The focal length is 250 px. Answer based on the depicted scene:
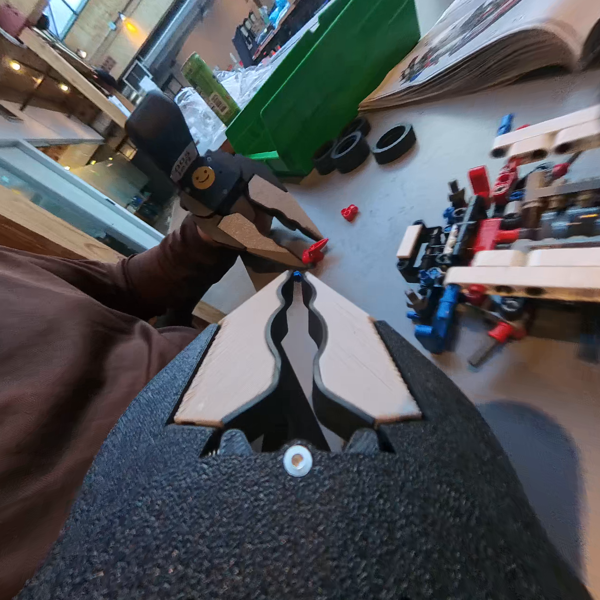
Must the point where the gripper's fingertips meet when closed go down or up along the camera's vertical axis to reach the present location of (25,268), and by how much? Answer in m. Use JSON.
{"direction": "up", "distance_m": 0.022}

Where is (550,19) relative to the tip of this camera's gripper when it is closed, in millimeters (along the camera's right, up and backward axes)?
(169, 174, -16)

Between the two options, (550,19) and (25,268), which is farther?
(25,268)

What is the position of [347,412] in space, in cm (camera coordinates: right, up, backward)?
(1.2, -3.0, -6.7)

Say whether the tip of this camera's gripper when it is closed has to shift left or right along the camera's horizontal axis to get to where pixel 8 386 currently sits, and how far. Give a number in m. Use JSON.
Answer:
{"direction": "left", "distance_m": 0.219}

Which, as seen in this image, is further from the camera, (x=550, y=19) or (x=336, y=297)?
(x=550, y=19)

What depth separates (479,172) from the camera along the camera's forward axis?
0.510 ft

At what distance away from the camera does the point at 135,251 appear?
4136mm

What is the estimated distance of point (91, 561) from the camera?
3.9cm

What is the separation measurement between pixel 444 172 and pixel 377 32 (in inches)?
11.21

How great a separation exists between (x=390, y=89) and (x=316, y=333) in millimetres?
371

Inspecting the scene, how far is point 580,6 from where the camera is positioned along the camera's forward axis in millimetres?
166

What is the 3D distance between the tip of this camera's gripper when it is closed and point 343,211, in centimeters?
14.1

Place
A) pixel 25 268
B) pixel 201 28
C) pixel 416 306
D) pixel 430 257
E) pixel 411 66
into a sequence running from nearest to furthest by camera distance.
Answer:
pixel 416 306, pixel 430 257, pixel 25 268, pixel 411 66, pixel 201 28

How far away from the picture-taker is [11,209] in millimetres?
619

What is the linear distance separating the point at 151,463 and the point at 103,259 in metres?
0.90

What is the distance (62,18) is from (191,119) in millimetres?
6468

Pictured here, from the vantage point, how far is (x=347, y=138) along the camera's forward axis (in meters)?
0.31

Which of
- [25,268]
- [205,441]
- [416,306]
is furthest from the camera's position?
[25,268]

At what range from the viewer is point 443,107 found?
25.4cm

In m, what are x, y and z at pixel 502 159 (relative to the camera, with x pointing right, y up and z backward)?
(0.143, 0.099, -0.178)

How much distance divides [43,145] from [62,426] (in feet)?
19.98

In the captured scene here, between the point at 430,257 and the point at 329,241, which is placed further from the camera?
the point at 329,241

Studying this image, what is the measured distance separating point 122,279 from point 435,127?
1.482 ft

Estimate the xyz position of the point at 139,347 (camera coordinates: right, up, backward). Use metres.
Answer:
(-0.182, -0.053, -0.286)

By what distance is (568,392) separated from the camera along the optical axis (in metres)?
0.10

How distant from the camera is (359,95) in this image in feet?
1.20
